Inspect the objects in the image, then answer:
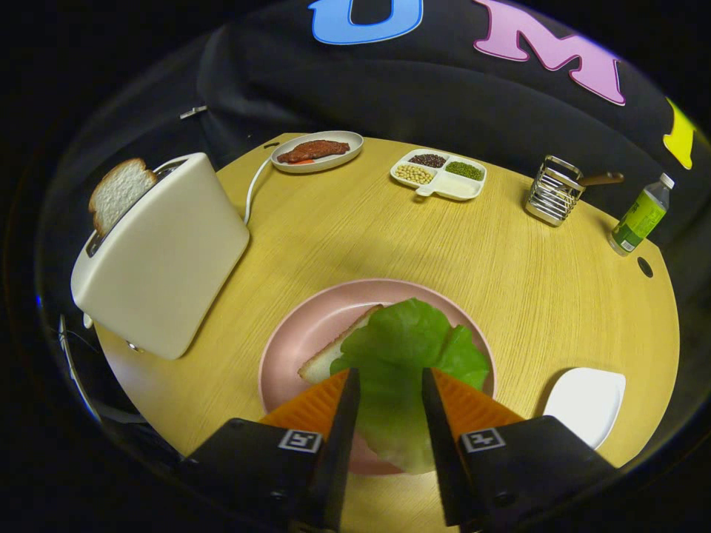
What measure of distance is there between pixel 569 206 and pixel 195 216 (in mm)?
515

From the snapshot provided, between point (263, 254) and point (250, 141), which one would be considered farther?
point (250, 141)

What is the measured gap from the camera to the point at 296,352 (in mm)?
210

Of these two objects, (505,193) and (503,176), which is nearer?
(505,193)

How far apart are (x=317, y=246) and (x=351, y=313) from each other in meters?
0.127

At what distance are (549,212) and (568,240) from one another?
2.52 inches

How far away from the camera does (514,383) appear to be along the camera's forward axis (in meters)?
0.170

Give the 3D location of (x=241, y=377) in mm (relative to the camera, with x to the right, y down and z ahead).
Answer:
(-124, 127, 206)

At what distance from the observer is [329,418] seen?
8.4 centimetres

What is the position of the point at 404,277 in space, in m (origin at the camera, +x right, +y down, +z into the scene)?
(0.055, 0.015, 0.270)

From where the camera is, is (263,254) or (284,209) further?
(284,209)

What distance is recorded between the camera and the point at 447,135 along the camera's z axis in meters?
0.486

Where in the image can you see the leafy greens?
(404, 347)

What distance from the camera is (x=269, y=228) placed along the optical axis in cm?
35.8

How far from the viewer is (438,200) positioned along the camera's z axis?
14.40 inches

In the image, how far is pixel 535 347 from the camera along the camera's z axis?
0.189 meters

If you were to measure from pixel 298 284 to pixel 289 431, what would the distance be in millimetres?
220

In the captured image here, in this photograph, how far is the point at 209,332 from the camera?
0.246 meters

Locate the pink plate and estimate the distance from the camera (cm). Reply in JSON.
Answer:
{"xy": [299, 326], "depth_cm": 21.9}
